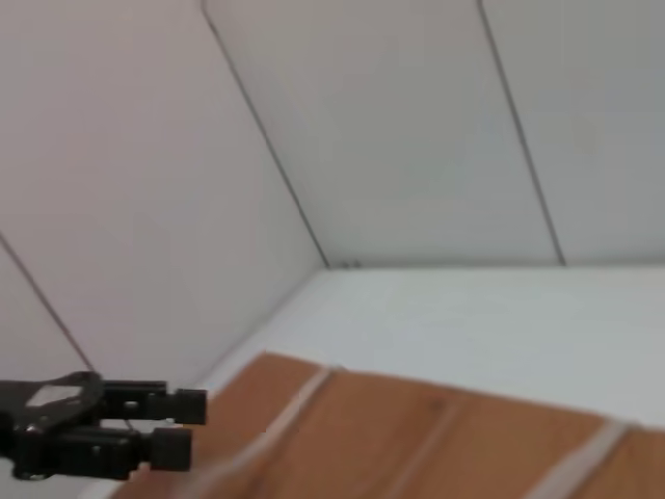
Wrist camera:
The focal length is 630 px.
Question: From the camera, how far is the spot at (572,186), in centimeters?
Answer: 69.8

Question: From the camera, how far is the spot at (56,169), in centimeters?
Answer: 77.4

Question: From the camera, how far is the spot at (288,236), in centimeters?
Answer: 104.7

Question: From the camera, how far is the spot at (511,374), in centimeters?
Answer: 62.8

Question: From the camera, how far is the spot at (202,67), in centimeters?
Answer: 91.8

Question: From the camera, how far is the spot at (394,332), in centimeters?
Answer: 80.0

